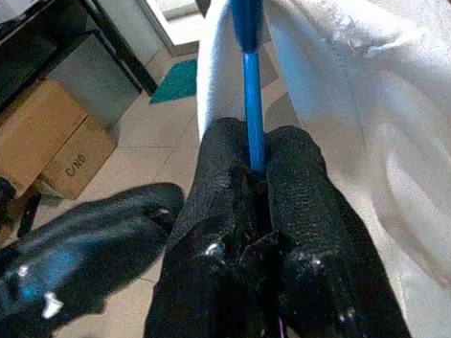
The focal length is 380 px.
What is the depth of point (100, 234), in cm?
13.3
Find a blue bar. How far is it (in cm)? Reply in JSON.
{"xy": [250, 57], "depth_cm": 8.1}
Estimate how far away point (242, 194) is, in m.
0.066
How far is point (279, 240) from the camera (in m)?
0.061
